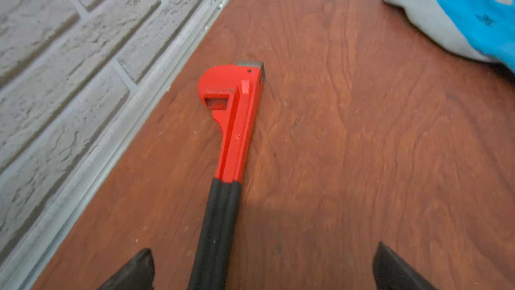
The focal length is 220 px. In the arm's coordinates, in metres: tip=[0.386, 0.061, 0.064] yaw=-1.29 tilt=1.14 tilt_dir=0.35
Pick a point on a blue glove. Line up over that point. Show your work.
Blue glove: at (500, 17)
Spot straight below the gripper: (277, 276)
Offset right in the image ≈ 0.222 m
Offset up in the image ≈ 0.186 m
Image right, in the arm's axes = (cos(yaw), sin(yaw)) = (cos(-1.29), sin(-1.29)) = (0.277, -0.961)
Image up, in the arm's axes = (-sin(yaw), cos(yaw)) = (0.961, 0.277)
Move = offset right * image right + offset up * image up = 0.222 * (0.277, -0.961) + 0.186 * (0.961, 0.277) = (0.240, -0.162) m
Target = tip + move = (0.386, 0.061) + (0.240, -0.162) = (0.626, -0.101) m
Distance to move = sqrt(0.240^2 + (-0.162)^2) = 0.290 m
Lined up before the move (within 0.02 m)? 0.290 >= 0.02, so no
